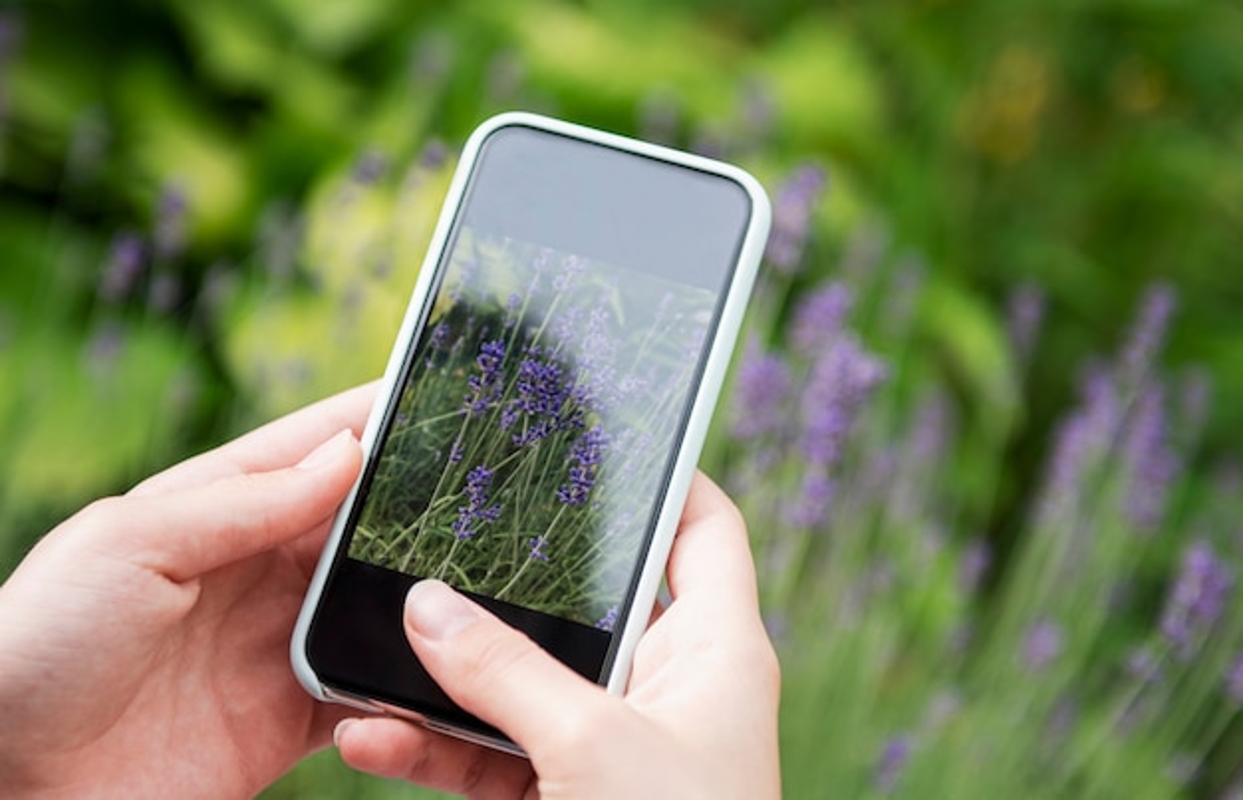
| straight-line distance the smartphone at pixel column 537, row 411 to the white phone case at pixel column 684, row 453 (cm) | 4 |
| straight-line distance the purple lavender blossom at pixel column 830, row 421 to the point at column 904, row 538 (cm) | 14 |
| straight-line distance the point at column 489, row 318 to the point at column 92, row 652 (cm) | 12 |
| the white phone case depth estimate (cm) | 54 |
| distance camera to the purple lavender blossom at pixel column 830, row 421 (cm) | 64 |
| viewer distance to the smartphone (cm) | 55 |
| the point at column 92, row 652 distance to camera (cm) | 52 |
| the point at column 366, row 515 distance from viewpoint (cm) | 55 |
